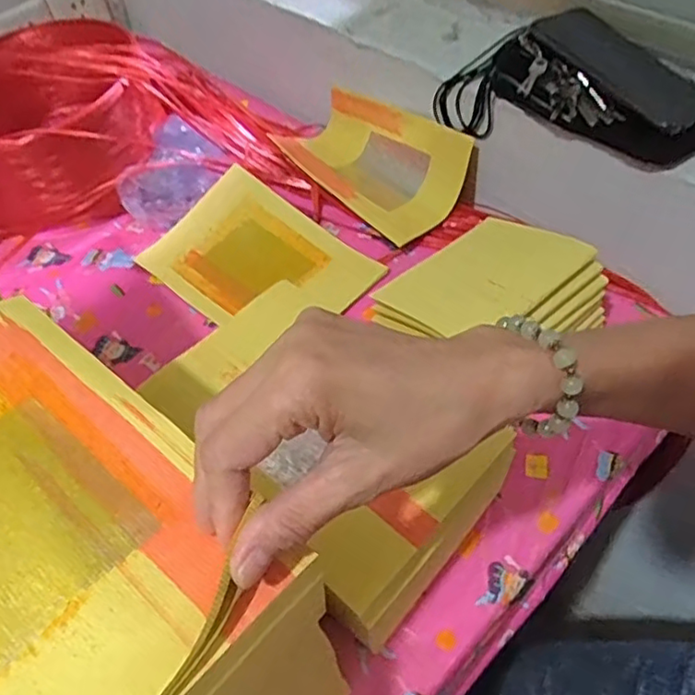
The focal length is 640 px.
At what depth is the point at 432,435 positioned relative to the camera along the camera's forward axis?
237mm

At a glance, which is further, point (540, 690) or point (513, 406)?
point (540, 690)

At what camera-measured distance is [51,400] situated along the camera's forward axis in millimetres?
317

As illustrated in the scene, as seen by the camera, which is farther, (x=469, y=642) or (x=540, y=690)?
(x=540, y=690)

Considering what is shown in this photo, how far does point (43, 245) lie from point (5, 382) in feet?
1.551

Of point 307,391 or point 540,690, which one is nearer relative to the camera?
point 307,391

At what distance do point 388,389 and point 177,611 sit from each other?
118 mm

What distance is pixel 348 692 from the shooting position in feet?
1.433

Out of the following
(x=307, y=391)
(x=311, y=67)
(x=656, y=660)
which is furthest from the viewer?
(x=311, y=67)

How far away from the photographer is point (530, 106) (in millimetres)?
601

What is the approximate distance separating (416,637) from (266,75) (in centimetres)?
77.7

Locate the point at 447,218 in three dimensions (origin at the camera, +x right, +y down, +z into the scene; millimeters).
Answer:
(109, -140, 700)

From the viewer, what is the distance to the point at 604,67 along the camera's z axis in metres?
0.638

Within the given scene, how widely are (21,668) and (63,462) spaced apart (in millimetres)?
88

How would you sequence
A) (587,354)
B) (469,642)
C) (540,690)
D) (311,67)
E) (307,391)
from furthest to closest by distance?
(311,67) > (540,690) > (469,642) > (587,354) > (307,391)

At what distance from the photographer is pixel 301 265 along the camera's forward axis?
696mm

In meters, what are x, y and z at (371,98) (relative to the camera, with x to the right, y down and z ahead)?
(0.029, -0.305, 0.788)

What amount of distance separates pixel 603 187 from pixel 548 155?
0.060 meters

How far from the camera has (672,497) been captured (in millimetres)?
793

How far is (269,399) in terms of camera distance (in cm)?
22.5

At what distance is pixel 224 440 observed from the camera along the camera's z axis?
0.757ft

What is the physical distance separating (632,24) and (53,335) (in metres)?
0.574

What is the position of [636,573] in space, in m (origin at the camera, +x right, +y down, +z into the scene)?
(0.413, 0.323, 0.920)
